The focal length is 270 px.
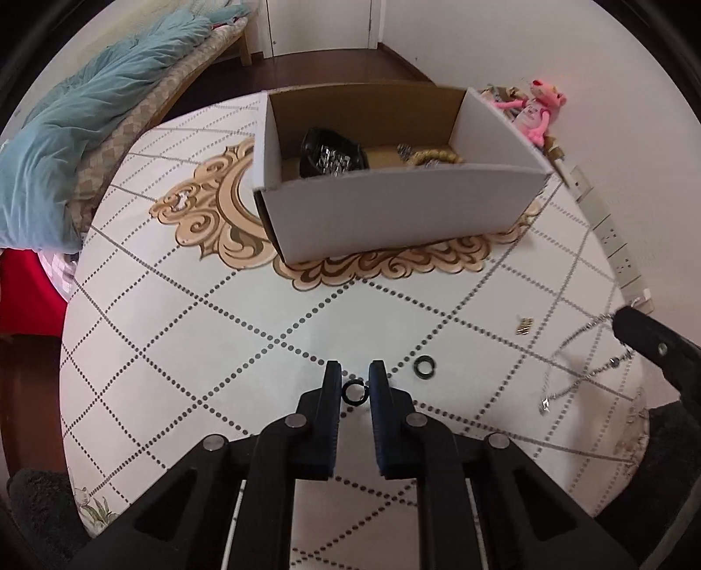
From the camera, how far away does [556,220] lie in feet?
0.67

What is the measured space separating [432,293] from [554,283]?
0.12m

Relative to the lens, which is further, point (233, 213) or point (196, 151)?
point (196, 151)

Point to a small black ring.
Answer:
(354, 393)

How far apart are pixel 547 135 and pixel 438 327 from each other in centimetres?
82.0

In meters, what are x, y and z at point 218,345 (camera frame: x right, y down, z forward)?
(-0.083, 0.029, 0.150)

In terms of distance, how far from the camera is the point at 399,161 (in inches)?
8.47

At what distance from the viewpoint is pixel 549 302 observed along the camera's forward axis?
0.554ft

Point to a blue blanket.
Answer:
(88, 132)

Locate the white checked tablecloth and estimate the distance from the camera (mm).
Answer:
(219, 351), 149 mm

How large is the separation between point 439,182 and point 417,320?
8.2 cm

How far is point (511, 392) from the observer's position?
143 mm

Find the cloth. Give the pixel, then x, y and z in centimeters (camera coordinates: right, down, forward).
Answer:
(578, 373), at (17.4, 5.8, 14.6)

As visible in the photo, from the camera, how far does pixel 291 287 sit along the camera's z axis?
0.548 feet

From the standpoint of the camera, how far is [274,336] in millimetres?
154

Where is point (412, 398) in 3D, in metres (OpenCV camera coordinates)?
(0.034, 0.057, 0.142)

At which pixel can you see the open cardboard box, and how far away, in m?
(394, 215), 0.146 m

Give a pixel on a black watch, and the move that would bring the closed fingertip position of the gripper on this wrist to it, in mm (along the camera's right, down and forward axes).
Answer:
(333, 154), offset (-16, -153, 67)

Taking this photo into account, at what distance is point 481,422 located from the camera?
13.6cm

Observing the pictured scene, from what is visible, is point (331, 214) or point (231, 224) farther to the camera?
point (231, 224)

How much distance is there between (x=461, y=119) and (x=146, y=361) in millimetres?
326

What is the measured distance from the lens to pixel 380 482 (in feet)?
0.40

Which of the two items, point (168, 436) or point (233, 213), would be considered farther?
point (233, 213)
